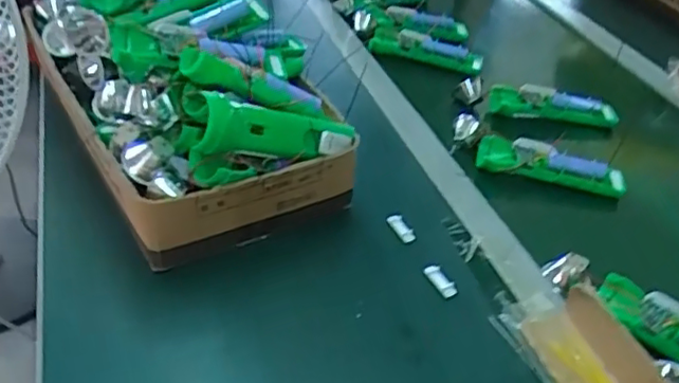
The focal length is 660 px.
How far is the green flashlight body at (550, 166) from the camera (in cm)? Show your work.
Edge pixels: (477, 148), (624, 179)
True size ≈ 17.3 cm
Size in pixels = sqrt((624 - 477)^2 + (179 - 148)^2) = 150 px
Distance = focal length * true size / size in pixels = 660 * 17.3 / 150 = 76.1 cm
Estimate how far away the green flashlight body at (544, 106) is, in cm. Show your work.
Edge pixels: (487, 97), (615, 110)
True size ≈ 17.2 cm
Size in pixels = sqrt((615 - 487)^2 + (110 - 97)^2) = 129 px
Distance = focal length * true size / size in pixels = 660 * 17.2 / 129 = 88.0 cm
